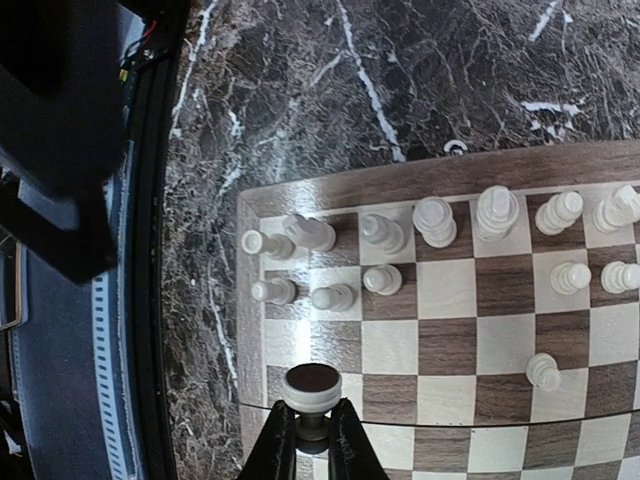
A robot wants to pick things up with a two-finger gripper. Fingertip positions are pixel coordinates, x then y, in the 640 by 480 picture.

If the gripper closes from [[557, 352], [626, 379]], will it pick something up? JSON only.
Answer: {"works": false, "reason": "slips"}

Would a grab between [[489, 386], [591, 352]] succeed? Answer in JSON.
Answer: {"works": true}

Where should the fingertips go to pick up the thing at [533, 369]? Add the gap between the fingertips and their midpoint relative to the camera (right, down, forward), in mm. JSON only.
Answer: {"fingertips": [[515, 357], [572, 387]], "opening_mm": 37, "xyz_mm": [114, 64, 132]}

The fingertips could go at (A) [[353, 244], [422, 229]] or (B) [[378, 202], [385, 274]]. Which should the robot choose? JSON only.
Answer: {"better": "B", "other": "blocked"}

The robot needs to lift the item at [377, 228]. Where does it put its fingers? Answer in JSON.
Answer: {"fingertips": [[386, 273], [387, 201]]}

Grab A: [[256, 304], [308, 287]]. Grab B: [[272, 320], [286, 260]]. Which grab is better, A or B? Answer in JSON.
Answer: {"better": "A", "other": "blocked"}

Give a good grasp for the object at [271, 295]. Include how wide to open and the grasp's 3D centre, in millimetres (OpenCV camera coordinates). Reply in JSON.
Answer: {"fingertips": [[248, 285], [312, 308]], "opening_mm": 45, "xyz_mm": [-19, 32, 196]}

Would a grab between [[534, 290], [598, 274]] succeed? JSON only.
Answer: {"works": true}

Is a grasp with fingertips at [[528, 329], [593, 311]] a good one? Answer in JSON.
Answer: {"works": false, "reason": "misses"}

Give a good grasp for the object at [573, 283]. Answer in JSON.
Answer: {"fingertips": [[534, 284], [596, 273]]}

